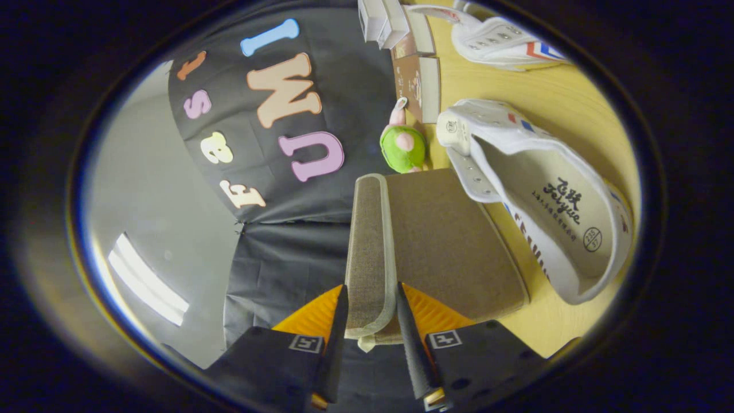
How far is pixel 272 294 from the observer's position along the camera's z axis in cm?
93.7

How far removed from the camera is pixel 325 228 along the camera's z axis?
123.6 centimetres

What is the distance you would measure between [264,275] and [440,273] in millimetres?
1232

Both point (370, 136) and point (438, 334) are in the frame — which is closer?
point (438, 334)

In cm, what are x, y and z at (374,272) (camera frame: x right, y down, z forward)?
(0.2, 5.6, 14.9)

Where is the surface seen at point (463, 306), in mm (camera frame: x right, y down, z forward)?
(75, 88, 124)

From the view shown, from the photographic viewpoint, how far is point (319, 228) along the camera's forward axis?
1239 millimetres

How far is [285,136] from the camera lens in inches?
32.11

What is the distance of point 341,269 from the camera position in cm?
103.3

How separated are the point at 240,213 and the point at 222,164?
542 millimetres

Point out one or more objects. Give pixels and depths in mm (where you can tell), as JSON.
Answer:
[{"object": "storage box", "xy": [453, 247], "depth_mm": 173}, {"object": "light wooden table", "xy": [567, 92]}]

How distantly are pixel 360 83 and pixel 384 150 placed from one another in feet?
1.59

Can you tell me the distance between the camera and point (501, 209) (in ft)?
0.60

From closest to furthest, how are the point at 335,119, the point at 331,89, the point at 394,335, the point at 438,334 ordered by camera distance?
the point at 438,334
the point at 394,335
the point at 331,89
the point at 335,119

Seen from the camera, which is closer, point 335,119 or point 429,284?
point 429,284

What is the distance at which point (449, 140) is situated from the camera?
17.2 cm

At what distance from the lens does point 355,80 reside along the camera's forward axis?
0.60 meters

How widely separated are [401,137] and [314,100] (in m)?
0.59
